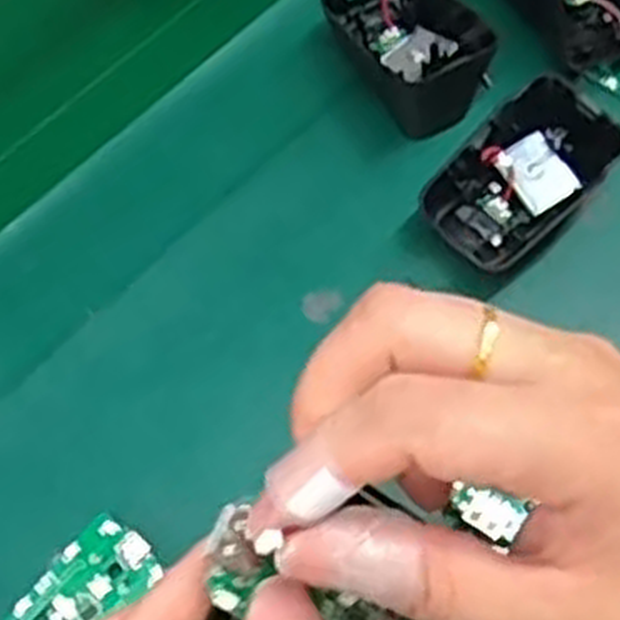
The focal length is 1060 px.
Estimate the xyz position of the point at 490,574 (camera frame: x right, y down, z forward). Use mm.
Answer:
(37, 54, 217)

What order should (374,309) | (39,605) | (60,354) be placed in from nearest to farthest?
(374,309) < (39,605) < (60,354)

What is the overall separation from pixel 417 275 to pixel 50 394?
0.138 m

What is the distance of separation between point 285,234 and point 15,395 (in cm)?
11.4

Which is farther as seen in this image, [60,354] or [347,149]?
[347,149]

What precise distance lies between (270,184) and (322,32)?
7.3 cm

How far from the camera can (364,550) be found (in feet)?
0.716

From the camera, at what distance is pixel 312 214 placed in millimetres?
400

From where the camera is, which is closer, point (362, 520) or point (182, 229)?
point (362, 520)

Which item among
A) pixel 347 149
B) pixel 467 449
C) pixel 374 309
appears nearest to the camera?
pixel 467 449

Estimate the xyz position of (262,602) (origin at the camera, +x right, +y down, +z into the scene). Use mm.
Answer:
(-10, 64, 231)

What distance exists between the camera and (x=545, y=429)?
0.664 ft

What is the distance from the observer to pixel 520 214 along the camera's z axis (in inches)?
15.13

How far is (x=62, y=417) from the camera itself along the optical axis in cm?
36.1

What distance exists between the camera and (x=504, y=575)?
21.6cm

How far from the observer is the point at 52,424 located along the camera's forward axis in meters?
0.360

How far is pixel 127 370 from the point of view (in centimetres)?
36.9

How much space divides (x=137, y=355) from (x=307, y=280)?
6.8 cm

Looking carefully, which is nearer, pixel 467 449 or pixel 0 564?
pixel 467 449

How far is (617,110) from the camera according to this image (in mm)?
424

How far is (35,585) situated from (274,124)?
197 millimetres

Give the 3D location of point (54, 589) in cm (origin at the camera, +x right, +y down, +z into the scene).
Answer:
(-8.0, 8.7, 32.9)

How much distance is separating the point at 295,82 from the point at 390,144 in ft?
0.155
